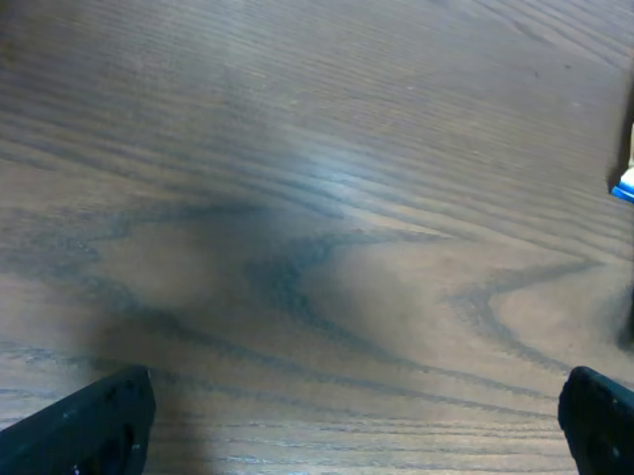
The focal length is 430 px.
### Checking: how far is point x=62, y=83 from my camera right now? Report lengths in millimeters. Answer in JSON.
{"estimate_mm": 209}

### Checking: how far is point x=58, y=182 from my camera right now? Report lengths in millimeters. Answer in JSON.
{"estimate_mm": 194}

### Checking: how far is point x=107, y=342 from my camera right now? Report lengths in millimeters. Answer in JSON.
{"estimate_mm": 180}

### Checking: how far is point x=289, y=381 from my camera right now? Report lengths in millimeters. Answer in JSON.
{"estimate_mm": 193}

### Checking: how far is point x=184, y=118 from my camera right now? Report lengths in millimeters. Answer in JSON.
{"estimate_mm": 220}

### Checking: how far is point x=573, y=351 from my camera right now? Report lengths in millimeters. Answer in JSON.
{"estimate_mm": 239}

